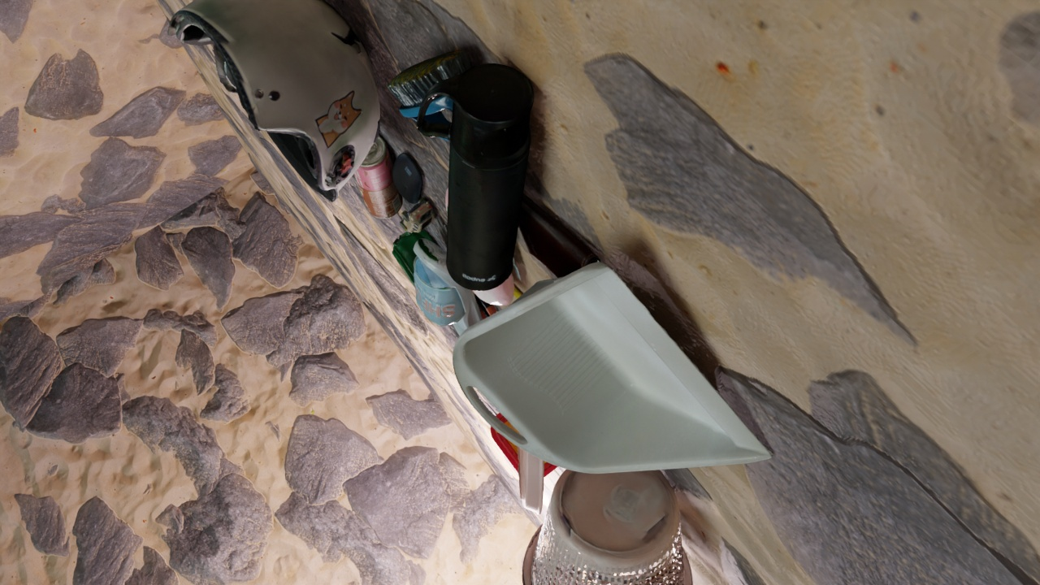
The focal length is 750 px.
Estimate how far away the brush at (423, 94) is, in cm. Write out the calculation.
Edge pixels: (458, 49), (430, 136)
Real size across the view ≈ 8.1 cm
Apparent size = √((458 − 430)² + (136 − 49)²) = 91 px
Distance from the camera = focal length × real size ÷ apparent size = 750 × 8.1 ÷ 91 = 66.8 cm
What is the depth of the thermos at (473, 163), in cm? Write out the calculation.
Edge pixels: (484, 63), (464, 287)
Real size across the view ≈ 19.8 cm
Apparent size = √((484 − 464)² + (287 − 63)²) = 225 px
Distance from the camera = focal length × real size ÷ apparent size = 750 × 19.8 ÷ 225 = 66.0 cm
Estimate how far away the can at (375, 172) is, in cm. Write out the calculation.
Edge pixels: (376, 136), (395, 214)
Real size across the view ≈ 11.8 cm
Apparent size = √((395 − 376)² + (214 − 136)²) = 80 px
Distance from the camera = focal length × real size ÷ apparent size = 750 × 11.8 ÷ 80 = 110.6 cm
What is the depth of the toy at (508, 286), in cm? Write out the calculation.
Edge pixels: (444, 203), (515, 298)
Real size across the view ≈ 14.0 cm
Apparent size = √((515 − 444)² + (298 − 203)²) = 119 px
Distance from the camera = focal length × real size ÷ apparent size = 750 × 14.0 ÷ 119 = 88.2 cm
